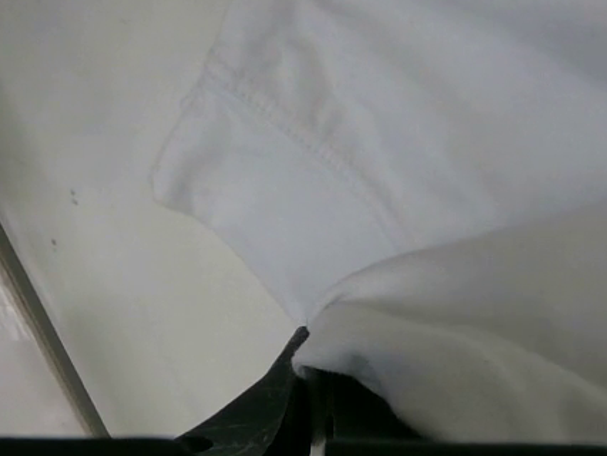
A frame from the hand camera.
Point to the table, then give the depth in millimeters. (93, 160), 307 mm
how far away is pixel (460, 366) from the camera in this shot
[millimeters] 127 mm
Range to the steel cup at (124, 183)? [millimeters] I don't see the steel cup anywhere in the frame.
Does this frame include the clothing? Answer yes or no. Yes
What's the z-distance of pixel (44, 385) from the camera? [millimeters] 388 mm
